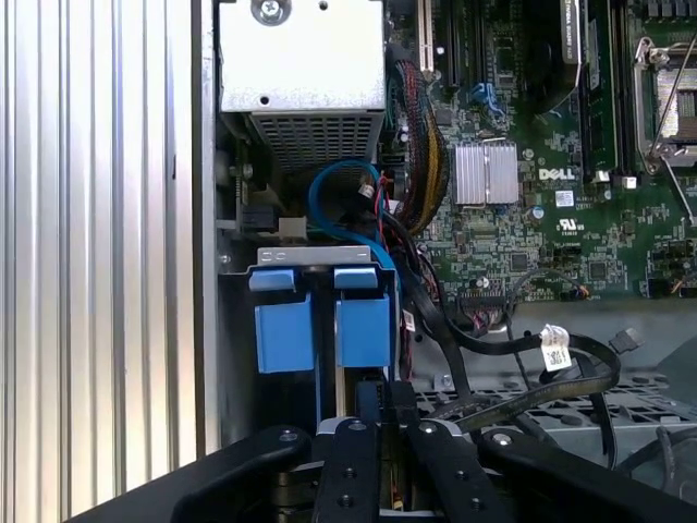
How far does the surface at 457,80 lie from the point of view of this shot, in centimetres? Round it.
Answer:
About 30 centimetres.
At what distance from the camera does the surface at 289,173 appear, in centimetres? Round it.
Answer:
The camera is 25 centimetres from the surface at 289,173.
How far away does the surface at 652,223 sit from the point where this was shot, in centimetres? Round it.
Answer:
31 centimetres from the camera.
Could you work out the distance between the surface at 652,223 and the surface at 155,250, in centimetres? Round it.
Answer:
Best guess: 37 centimetres.
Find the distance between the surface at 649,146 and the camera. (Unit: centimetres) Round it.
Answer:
Roughly 31 centimetres from the viewpoint.
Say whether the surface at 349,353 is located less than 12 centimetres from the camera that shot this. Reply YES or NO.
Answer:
NO.
